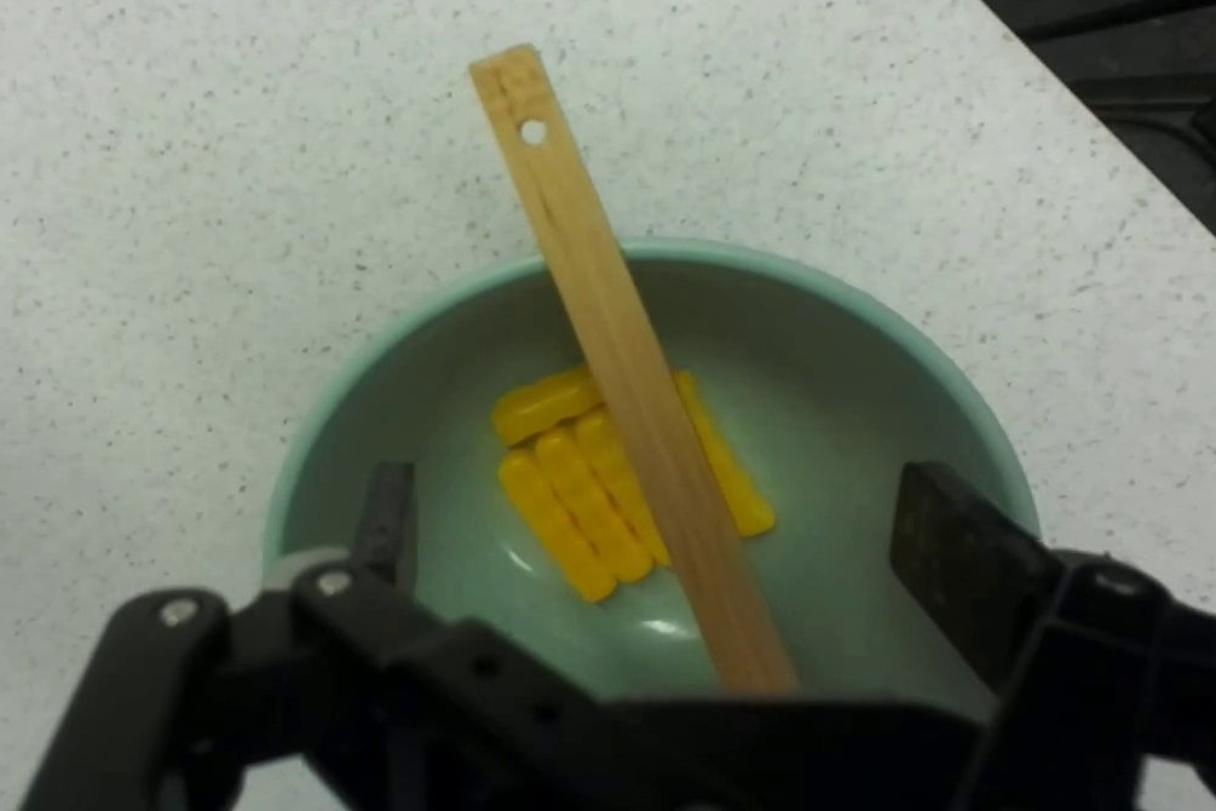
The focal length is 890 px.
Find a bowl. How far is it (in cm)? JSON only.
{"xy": [863, 424], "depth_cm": 20.7}
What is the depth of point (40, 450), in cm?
30.0
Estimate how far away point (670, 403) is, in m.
0.157
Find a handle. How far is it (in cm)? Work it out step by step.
Pixel: (633, 369)
Edges: (601, 390), (665, 363)
Size in the image = √((665 − 601)² + (390 − 363)²) = 69 px
Physical size ≈ 1.2 cm
Depth = focal length × physical size / size in the image = 890 × 1.2 / 69 = 15.5 cm
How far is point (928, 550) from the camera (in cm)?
14.6
